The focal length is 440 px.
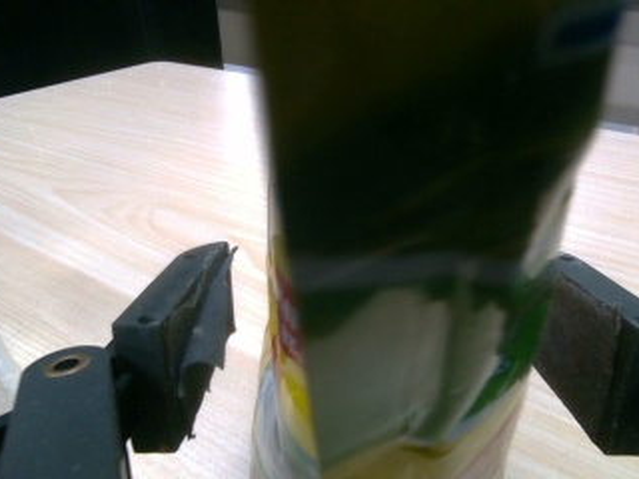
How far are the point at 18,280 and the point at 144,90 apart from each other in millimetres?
366

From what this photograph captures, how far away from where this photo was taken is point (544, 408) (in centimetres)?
16.9

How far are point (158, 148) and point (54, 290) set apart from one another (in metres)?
0.190

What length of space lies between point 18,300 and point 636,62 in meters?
1.705

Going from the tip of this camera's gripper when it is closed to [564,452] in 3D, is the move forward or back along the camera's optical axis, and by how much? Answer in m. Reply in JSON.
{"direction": "forward", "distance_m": 0.042}

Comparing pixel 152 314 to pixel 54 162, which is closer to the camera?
pixel 152 314

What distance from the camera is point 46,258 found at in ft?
0.850

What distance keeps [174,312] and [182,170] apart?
0.304 meters

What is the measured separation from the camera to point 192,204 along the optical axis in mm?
306

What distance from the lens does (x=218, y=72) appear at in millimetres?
607

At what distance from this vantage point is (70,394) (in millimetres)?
58

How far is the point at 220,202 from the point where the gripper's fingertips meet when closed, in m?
0.215

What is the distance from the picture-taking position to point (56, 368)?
64 millimetres

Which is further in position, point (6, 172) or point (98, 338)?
point (6, 172)

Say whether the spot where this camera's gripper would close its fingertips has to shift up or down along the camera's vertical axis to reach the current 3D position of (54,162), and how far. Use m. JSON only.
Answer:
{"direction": "up", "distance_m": 0.072}

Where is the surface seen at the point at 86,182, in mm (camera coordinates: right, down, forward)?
(-180, -44, 340)

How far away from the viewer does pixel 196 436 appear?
0.163 meters

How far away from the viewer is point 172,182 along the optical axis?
1.104 ft

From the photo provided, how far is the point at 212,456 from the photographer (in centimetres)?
15.6

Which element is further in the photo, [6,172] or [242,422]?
[6,172]

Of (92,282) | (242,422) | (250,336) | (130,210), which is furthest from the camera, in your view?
(130,210)

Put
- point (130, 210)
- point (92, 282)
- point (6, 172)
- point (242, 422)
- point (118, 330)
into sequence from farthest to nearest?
point (6, 172) > point (130, 210) > point (92, 282) > point (242, 422) > point (118, 330)

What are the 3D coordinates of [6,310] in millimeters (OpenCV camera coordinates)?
(-158, 36, 222)

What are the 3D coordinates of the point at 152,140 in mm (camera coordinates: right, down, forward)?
(-155, -92, 408)

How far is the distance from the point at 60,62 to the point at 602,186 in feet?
3.301

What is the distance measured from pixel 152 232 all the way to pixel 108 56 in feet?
2.985

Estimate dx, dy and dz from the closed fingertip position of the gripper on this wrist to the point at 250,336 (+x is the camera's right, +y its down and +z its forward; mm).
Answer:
(-44, 39, 91)
